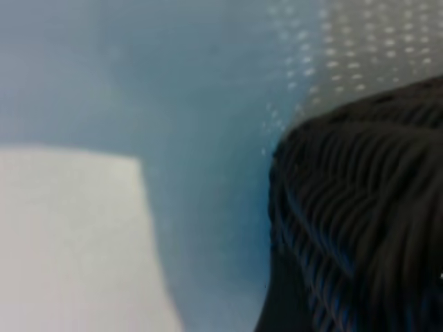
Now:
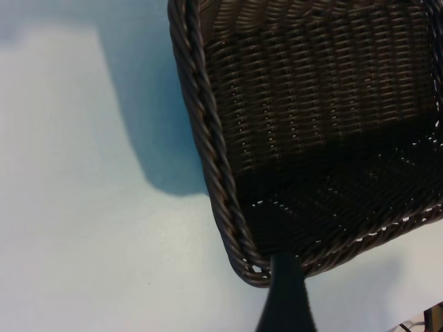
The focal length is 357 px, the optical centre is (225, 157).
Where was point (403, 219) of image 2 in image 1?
out of view
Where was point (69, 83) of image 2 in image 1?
[63, 241]
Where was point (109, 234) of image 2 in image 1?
out of view
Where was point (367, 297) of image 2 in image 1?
out of view
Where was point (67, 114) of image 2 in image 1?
[57, 285]
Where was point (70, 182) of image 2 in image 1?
out of view
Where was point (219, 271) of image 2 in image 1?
out of view
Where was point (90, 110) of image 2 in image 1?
[97, 272]
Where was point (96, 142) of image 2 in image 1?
[104, 311]
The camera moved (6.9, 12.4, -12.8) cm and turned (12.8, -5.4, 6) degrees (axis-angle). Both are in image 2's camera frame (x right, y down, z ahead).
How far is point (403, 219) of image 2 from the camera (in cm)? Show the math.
In image 1: out of view, so can't triangulate
Depth ≈ 28.1 cm
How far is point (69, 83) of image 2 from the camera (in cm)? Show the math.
In image 1: (63, 241)
Lens distortion: small
Corrected for the turn = (63, 241) rotated by (-12.8, 5.4, -6) degrees = (104, 342)
Disparity in y = 342 − 83 = 259 px
Pixels from centre = 342 − 157 = 185 px
Depth = (focal length × move down − pixels from centre × move ahead) ÷ disparity = (357 × 12.4 − 185 × (-12.8)) ÷ 259 = (4426.8 − (-2368)) ÷ 259 = 6794.8 ÷ 259 = 26.2 cm
